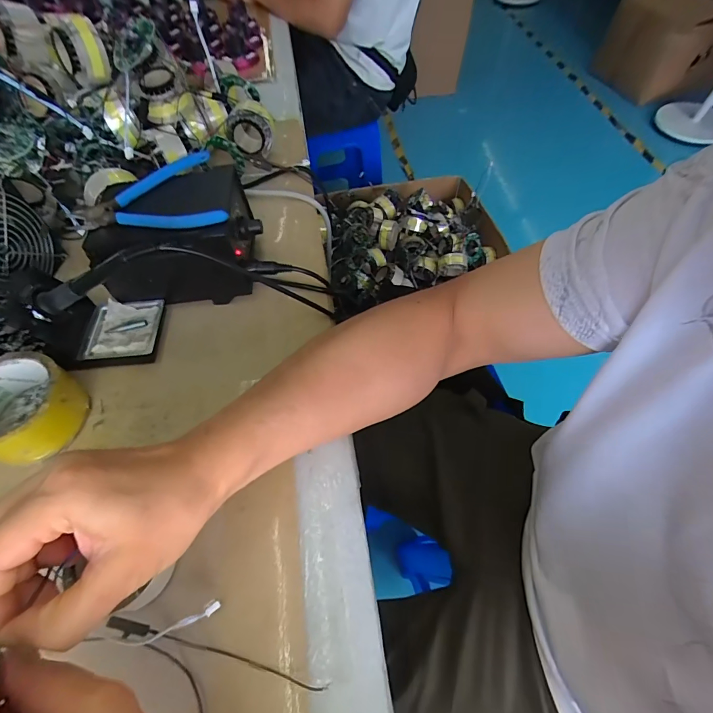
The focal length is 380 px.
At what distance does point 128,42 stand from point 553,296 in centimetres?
52.6

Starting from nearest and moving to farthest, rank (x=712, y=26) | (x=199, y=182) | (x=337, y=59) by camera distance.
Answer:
(x=199, y=182)
(x=337, y=59)
(x=712, y=26)

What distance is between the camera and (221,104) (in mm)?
512

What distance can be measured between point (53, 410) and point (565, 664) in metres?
0.466

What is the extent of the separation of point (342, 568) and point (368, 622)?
0.121 ft

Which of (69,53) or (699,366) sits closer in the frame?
(699,366)

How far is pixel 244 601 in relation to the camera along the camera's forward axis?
26.0cm

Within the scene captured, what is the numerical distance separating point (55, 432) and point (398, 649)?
0.366 m

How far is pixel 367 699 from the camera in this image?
0.773 ft

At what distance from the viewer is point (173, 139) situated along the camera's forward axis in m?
0.466

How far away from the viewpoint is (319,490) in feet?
0.982

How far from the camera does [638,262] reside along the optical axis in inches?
8.87

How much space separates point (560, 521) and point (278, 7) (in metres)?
1.146

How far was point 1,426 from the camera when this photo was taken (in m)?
0.319

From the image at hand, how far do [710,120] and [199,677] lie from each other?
268.1cm

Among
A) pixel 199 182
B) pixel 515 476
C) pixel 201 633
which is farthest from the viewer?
pixel 515 476

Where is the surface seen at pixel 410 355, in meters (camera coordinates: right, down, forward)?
(0.043, 0.000, 0.305)

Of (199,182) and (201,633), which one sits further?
(199,182)

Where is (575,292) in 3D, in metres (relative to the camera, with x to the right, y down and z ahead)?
(0.140, -0.041, 0.250)

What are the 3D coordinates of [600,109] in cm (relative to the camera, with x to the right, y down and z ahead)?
(123.2, -125.4, 198.7)

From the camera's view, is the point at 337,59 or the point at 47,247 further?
the point at 337,59

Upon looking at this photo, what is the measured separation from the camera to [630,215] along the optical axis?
242 mm

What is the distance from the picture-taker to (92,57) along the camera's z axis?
0.420m
